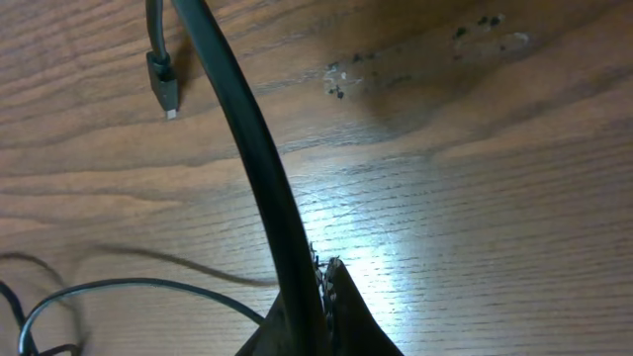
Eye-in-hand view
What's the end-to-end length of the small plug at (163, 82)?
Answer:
Around 29 mm, longest side.
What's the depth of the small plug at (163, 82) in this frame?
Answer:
It's 153 mm away.
